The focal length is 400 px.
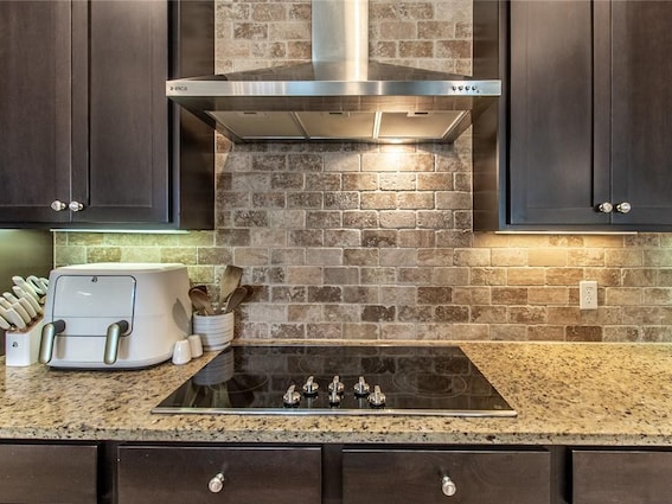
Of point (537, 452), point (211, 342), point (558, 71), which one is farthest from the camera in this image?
point (211, 342)

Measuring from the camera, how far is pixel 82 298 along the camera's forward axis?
51.5 inches

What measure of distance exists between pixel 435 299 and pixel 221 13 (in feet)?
4.78

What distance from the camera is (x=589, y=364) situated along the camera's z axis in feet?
4.49

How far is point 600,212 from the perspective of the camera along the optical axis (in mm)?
1287

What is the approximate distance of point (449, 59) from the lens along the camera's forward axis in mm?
1624

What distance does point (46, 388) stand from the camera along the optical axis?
1.16m

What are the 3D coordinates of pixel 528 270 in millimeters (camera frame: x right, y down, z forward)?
(775, 77, 1620)

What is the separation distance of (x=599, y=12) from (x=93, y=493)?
1.98 metres

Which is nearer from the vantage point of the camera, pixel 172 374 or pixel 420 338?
pixel 172 374

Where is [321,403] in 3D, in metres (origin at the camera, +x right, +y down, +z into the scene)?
(-0.04, 0.40, 1.06)

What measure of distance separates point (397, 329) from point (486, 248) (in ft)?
1.60

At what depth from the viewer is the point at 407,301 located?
5.43ft

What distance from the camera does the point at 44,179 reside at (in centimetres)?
135

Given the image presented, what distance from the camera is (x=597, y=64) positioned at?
128 centimetres

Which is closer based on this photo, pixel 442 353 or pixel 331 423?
pixel 331 423

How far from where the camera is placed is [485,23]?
145cm

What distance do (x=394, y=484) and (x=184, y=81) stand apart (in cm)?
119

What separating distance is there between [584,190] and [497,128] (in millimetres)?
342

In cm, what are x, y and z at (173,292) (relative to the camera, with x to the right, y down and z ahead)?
(-57, 14, 141)

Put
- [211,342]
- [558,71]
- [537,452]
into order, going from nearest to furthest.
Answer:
[537,452] → [558,71] → [211,342]

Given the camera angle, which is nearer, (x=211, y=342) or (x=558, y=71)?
(x=558, y=71)

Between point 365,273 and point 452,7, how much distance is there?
44.2 inches
